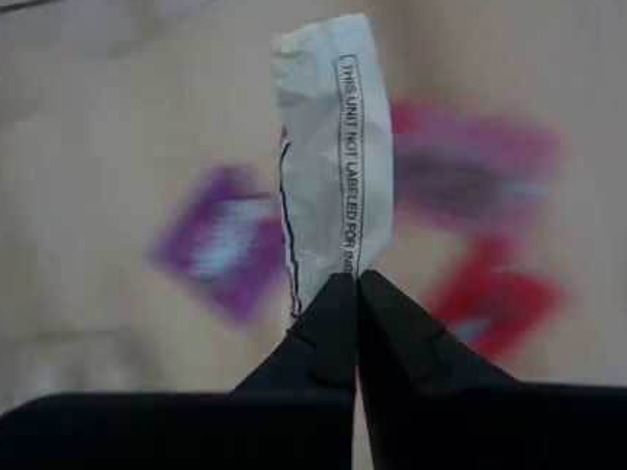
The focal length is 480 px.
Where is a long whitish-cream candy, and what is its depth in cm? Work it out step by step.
Position in the image: (337, 144)
Edges: (280, 167), (391, 161)
Apparent span = sqrt((391 - 280)^2 + (167 - 161)^2) = 111 px
Physical span ≈ 2.5 cm
Depth = focal length * physical span / apparent span = 480 * 2.5 / 111 = 10.8 cm
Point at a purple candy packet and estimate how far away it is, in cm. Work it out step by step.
Position in the image: (221, 247)
Edges: (199, 290), (266, 194)
Apparent span = sqrt((266 - 199)^2 + (290 - 194)^2) = 117 px
Physical span ≈ 7.0 cm
Depth = focal length * physical span / apparent span = 480 * 7.0 / 117 = 28.7 cm
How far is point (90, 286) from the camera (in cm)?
29.3
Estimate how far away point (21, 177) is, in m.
0.29
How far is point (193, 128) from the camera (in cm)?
27.4
